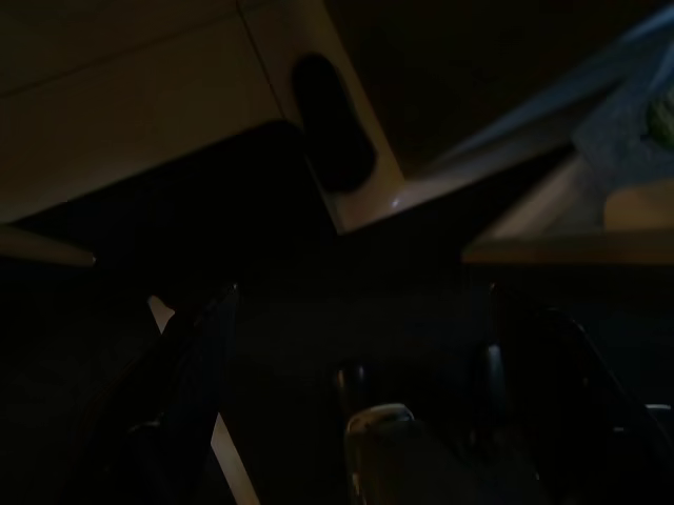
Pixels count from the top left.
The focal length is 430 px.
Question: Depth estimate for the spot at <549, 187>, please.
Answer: 26.3 inches

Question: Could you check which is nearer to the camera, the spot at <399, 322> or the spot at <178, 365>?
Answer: the spot at <178, 365>

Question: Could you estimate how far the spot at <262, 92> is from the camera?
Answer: 27.4 inches

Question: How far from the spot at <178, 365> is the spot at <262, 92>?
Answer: 27.1 inches

